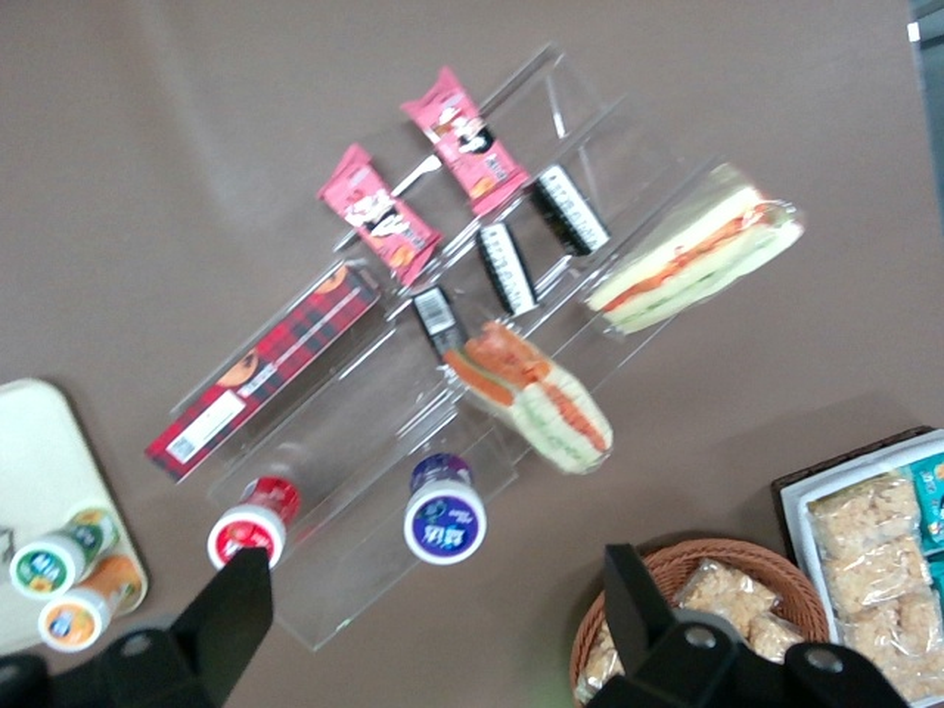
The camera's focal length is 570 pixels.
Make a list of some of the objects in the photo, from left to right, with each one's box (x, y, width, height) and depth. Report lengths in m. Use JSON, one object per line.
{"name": "white plastic tray", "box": [0, 379, 148, 274], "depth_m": 0.580}
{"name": "green-labeled white bottle", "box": [10, 509, 109, 91], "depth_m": 0.510}
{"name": "orange-labeled white bottle", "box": [38, 555, 105, 98], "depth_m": 0.513}
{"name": "red plaid box", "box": [146, 264, 235, 217], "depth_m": 0.470}
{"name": "clear plastic tray", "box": [209, 47, 475, 603], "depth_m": 0.596}
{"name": "pink snack packet", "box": [317, 145, 125, 141], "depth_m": 0.501}
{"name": "pink snack packet", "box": [401, 66, 127, 149], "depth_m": 0.500}
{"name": "blue-lidded white bottle", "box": [404, 453, 83, 112], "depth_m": 0.383}
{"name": "wrapped sandwich", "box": [442, 322, 170, 151], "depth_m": 0.369}
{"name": "brown wicker basket", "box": [569, 538, 260, 154], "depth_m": 0.595}
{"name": "wrapped sandwich", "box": [587, 164, 215, 169], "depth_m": 0.359}
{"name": "white plastic tray", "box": [780, 431, 164, 277], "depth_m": 0.618}

